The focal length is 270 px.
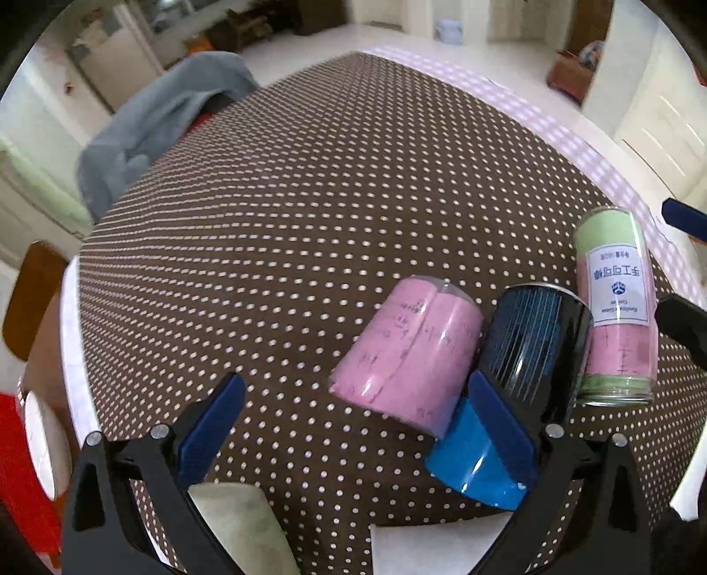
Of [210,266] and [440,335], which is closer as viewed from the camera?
[440,335]

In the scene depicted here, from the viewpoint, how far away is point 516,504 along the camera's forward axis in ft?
0.232

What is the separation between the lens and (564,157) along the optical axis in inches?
7.44

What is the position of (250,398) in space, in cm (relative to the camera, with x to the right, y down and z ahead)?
(-6.7, 6.5, 15.6)

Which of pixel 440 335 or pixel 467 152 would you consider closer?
pixel 440 335

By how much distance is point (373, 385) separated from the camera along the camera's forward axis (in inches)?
4.27

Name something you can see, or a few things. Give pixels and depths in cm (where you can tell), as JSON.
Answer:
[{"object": "white label", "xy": [616, 310]}, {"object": "brown dotted tablecloth", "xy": [309, 221], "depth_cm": 19.3}, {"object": "wooden chair", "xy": [31, 301]}]

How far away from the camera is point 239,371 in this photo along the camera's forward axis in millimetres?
162

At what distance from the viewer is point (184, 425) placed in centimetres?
6.8

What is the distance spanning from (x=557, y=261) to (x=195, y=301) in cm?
27.4

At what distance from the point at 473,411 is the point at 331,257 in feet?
0.422

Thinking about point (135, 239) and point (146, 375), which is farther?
point (135, 239)

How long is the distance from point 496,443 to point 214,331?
0.182 metres

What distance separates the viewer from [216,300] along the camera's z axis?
0.184 m

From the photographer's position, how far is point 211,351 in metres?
0.170

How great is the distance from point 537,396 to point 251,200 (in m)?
0.241

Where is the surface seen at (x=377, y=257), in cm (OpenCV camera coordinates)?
(1.4, -2.6, 17.6)

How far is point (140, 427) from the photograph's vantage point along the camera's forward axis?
156 mm
